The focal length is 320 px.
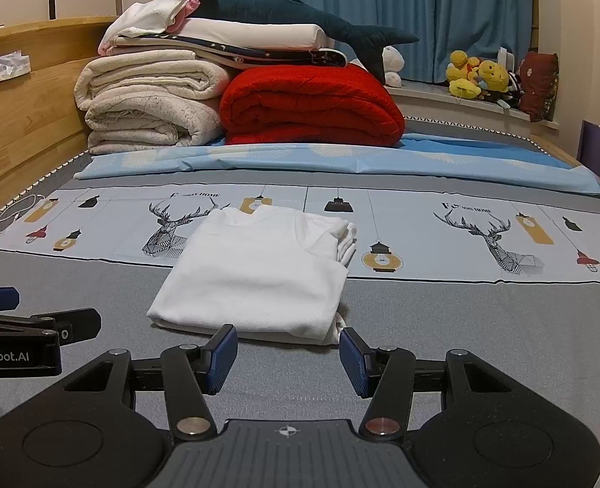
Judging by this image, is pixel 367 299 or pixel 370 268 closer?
pixel 367 299

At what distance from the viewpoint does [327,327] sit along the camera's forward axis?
1.061 ft

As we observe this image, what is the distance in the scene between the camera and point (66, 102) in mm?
880

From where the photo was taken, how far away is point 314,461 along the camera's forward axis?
0.047 meters

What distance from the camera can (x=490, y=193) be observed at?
70.2cm

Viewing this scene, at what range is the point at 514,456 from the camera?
0.040 m

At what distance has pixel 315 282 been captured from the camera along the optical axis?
359 millimetres

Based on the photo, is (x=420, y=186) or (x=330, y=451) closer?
(x=330, y=451)

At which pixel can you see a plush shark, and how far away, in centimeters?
(309, 13), 89.3 centimeters

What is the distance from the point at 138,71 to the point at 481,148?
123.6 cm

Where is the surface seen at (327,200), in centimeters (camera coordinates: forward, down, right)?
(65.6, -9.0, 5.7)

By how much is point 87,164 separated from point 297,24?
0.859m

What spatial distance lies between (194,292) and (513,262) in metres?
0.509

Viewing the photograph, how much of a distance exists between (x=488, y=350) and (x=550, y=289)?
207 millimetres

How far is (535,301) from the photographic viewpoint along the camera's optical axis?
0.387 meters

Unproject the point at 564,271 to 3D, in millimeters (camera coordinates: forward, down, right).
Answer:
(440, 43, 488)

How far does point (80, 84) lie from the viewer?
88.7 cm

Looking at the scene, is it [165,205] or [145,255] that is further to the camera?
[165,205]
